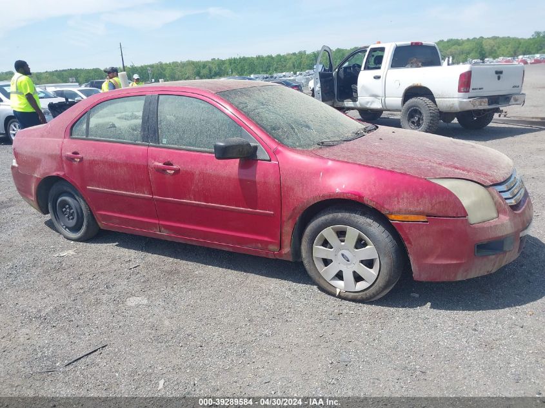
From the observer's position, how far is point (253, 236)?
364cm

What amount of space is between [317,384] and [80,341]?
5.31 feet

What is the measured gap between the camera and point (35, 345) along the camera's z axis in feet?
10.1

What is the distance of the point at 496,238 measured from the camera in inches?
120

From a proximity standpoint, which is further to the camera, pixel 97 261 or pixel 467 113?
pixel 467 113

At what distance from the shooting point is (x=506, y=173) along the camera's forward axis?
3391 mm

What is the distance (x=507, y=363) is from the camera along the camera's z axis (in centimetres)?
259

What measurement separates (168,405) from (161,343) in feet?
1.98

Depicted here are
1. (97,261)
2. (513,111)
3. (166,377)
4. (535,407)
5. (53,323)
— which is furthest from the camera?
(513,111)

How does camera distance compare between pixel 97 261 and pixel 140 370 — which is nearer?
pixel 140 370

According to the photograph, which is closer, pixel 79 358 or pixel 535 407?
pixel 535 407

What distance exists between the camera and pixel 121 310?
3461 millimetres

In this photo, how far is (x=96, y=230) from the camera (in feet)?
15.8

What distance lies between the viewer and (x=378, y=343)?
2.87 m

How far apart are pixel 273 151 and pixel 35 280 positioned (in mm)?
2395

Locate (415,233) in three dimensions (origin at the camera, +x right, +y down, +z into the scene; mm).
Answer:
(941, 195, 3066)

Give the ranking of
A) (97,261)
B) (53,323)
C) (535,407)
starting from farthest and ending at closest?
(97,261) → (53,323) → (535,407)

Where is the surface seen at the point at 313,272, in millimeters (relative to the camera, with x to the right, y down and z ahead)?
(302, 514, 3475)

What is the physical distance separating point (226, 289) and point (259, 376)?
3.70ft

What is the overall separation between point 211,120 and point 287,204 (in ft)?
3.25

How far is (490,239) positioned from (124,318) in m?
2.57

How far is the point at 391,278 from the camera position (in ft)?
10.4

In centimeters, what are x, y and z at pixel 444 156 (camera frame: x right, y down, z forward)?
(127, -35, 345)
